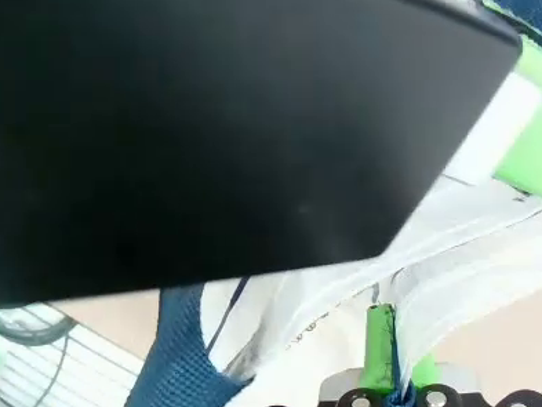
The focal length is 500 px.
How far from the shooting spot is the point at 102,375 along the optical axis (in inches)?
26.05

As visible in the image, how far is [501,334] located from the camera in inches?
14.69

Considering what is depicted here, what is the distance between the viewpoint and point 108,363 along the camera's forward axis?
25.72 inches

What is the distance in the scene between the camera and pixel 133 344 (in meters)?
0.404

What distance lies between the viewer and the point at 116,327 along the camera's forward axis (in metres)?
0.402

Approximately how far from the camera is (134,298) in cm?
39.2
